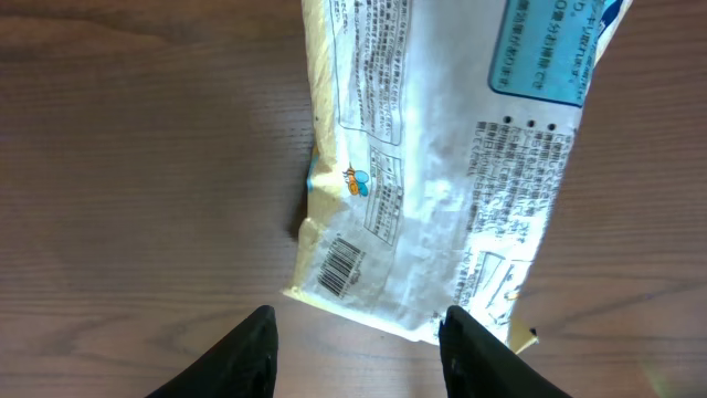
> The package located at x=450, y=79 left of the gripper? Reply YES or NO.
NO.
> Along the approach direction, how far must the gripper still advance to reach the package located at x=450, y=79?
1.7 inches.
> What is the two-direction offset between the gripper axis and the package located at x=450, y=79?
Right 1.2 inches and up 2.2 inches.
